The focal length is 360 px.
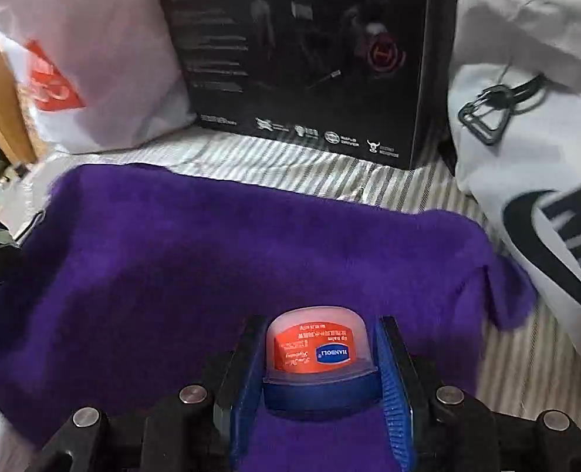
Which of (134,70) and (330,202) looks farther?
(134,70)

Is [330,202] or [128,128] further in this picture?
[128,128]

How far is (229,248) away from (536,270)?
197 mm

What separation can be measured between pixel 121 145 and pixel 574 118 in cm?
37.9

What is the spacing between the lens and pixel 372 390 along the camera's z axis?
0.093 meters

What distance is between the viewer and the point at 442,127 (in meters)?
0.272

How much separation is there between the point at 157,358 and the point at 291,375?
13.8 cm

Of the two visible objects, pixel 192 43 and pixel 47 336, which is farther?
pixel 192 43

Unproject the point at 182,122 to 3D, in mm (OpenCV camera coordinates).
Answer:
(-111, -114, 345)

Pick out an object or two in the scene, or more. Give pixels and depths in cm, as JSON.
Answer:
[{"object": "small jar", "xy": [317, 355], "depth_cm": 10.2}]

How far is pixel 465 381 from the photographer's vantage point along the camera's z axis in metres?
0.143

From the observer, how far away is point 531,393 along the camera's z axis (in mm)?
159

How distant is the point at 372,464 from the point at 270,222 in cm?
15.7

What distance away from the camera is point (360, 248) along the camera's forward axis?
0.213 meters

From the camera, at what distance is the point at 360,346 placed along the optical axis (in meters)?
0.105

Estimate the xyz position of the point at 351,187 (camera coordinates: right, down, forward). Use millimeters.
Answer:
(47, -37, 274)

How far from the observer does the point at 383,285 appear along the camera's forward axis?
0.679 feet

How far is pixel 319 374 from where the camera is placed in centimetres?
9.7
